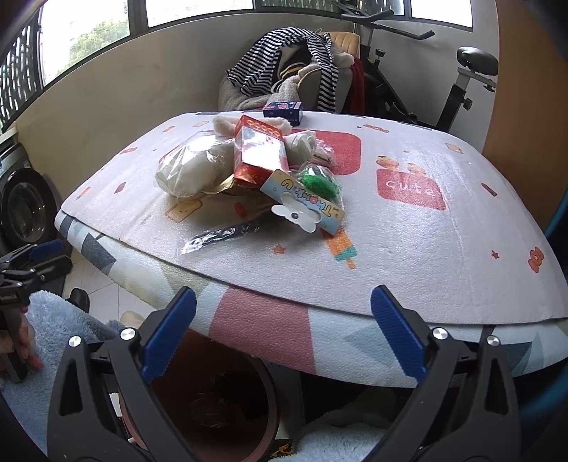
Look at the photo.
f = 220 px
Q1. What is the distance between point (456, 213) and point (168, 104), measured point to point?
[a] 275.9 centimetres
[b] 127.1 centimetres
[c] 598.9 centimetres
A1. [b]

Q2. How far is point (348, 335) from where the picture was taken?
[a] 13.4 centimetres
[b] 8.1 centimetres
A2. [a]

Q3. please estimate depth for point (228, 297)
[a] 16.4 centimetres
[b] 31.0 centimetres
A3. [a]

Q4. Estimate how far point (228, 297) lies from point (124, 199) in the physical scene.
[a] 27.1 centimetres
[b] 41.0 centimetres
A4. [a]

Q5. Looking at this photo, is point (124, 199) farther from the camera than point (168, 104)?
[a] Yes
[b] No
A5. [b]

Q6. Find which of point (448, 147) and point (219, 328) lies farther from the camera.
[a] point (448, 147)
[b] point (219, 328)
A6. [a]

